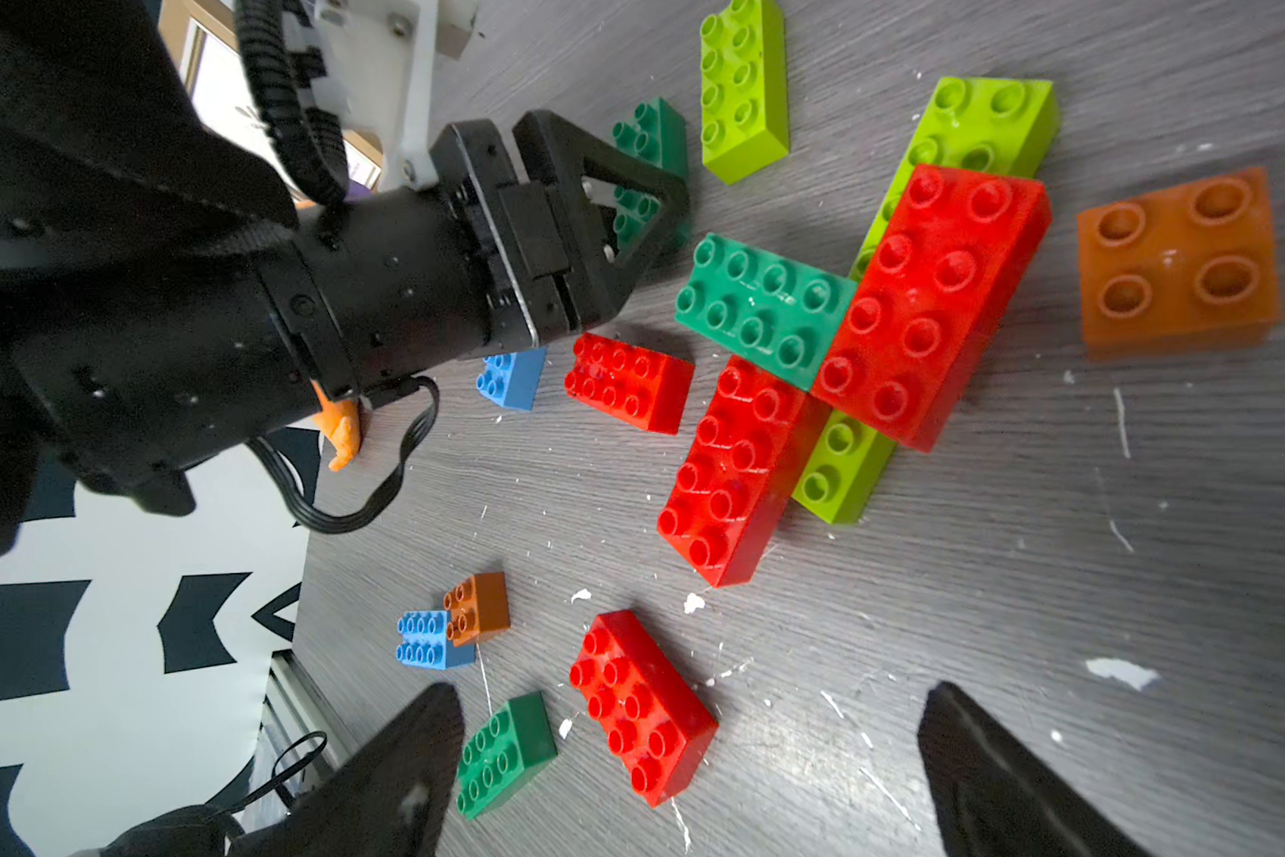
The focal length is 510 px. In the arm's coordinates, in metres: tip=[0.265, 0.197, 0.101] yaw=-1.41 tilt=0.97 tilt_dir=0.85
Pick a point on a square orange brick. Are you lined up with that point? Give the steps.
Square orange brick: at (1179, 261)
Spot straight below the gripper: (896, 641)
Gap right in the image ~ 0.079 m
Gap up in the image ~ 0.085 m
Image right, in the arm's axes = (cos(yaw), sin(yaw)) = (cos(-1.41), sin(-1.41)) = (0.160, -0.987)
Image up, in the arm's axes = (-sin(yaw), cos(yaw)) = (0.987, 0.160)
Move = gap right * image right + gap up * image up = 0.079 * (0.160, -0.987) + 0.085 * (0.987, 0.160) = (0.097, -0.064) m
New position = tip + move = (0.265, 0.197) + (0.097, -0.064) = (0.362, 0.133) m
Distance to move = sqrt(0.097**2 + (-0.064)**2) = 0.116 m
Lined up (within 0.02 m)? 0.116 >= 0.02, so no
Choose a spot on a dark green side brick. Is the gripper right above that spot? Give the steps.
Dark green side brick: at (760, 303)
Spot straight below the gripper: (896, 641)
Gap right in the image ~ -0.020 m
Gap up in the image ~ 0.099 m
Image right, in the arm's axes = (cos(yaw), sin(yaw)) = (cos(-1.41), sin(-1.41)) = (0.160, -0.987)
Image up, in the arm's axes = (-sin(yaw), cos(yaw)) = (0.987, 0.160)
Move = gap right * image right + gap up * image up = -0.020 * (0.160, -0.987) + 0.099 * (0.987, 0.160) = (0.095, 0.036) m
New position = tip + move = (0.265, 0.197) + (0.095, 0.036) = (0.360, 0.233) m
Distance to move = sqrt(0.095**2 + 0.036**2) = 0.102 m
Lined up (within 0.02 m)? 0.102 >= 0.02, so no
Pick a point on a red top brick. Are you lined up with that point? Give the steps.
Red top brick: at (931, 303)
Spot straight below the gripper: (896, 641)
Gap right in the image ~ 0.032 m
Gap up in the image ~ 0.084 m
Image right, in the arm's axes = (cos(yaw), sin(yaw)) = (cos(-1.41), sin(-1.41)) = (0.160, -0.987)
Image up, in the arm's axes = (-sin(yaw), cos(yaw)) = (0.987, 0.160)
Move = gap right * image right + gap up * image up = 0.032 * (0.160, -0.987) + 0.084 * (0.987, 0.160) = (0.088, -0.018) m
New position = tip + move = (0.265, 0.197) + (0.088, -0.018) = (0.353, 0.179) m
Distance to move = sqrt(0.088**2 + (-0.018)**2) = 0.090 m
Lined up (within 0.02 m)? 0.090 >= 0.02, so no
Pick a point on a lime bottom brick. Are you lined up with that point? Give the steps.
Lime bottom brick: at (981, 114)
Spot straight below the gripper: (896, 641)
Gap right in the image ~ 0.046 m
Gap up in the image ~ 0.137 m
Image right, in the arm's axes = (cos(yaw), sin(yaw)) = (cos(-1.41), sin(-1.41)) = (0.160, -0.987)
Image up, in the arm's axes = (-sin(yaw), cos(yaw)) = (0.987, 0.160)
Move = gap right * image right + gap up * image up = 0.046 * (0.160, -0.987) + 0.137 * (0.987, 0.160) = (0.143, -0.023) m
New position = tip + move = (0.265, 0.197) + (0.143, -0.023) = (0.408, 0.174) m
Distance to move = sqrt(0.143**2 + (-0.023)**2) = 0.145 m
Lined up (within 0.02 m)? 0.145 >= 0.02, so no
